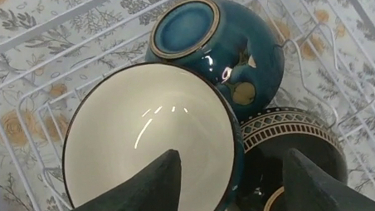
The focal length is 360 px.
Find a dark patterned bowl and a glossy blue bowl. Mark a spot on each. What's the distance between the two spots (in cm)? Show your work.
Dark patterned bowl: pixel (267, 167), depth ~ 24.8 cm
Glossy blue bowl: pixel (214, 42), depth ~ 26.0 cm
Difference across the image ~ 9.5 cm
Depth difference = 26.0 - 24.8 = 1.2 cm
Distance = sqrt(difference across the image**2 + depth difference**2) = sqrt(9.5**2 + 1.2**2) = 9.6 cm
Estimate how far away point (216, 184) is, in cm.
21.0
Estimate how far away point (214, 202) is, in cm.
20.4
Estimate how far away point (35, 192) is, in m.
0.359
